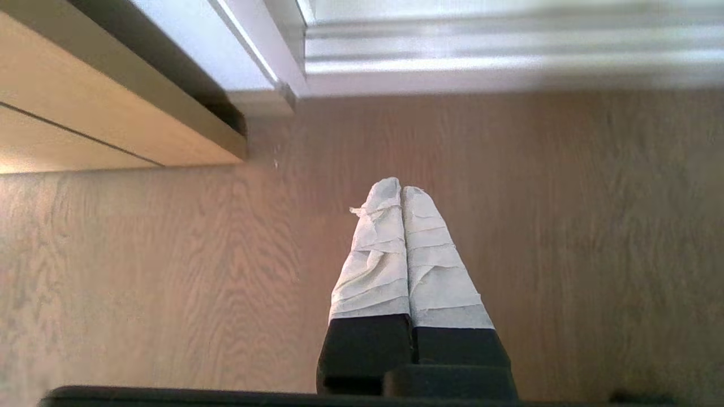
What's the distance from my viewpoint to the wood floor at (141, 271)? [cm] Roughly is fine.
62 cm

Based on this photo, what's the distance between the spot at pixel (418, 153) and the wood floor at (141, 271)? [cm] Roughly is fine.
51 cm

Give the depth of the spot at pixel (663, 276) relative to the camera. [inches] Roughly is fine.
22 in

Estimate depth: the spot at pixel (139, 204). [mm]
639 mm

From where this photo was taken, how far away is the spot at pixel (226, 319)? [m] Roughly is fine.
0.60 m

